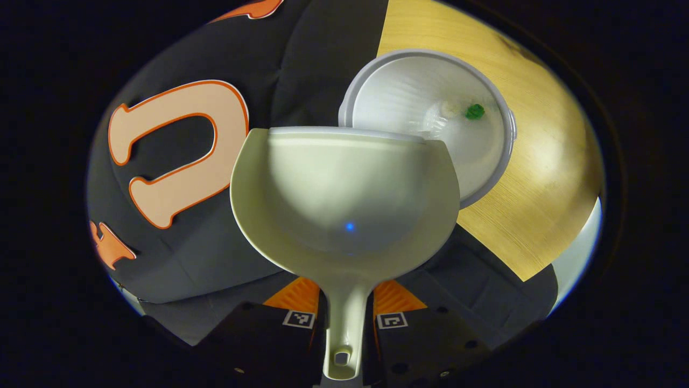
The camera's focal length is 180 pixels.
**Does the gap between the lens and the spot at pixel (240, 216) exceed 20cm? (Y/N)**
N

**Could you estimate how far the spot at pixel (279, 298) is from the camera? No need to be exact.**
About 8cm from the camera.

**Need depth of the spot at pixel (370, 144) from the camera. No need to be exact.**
I'd say 14cm.

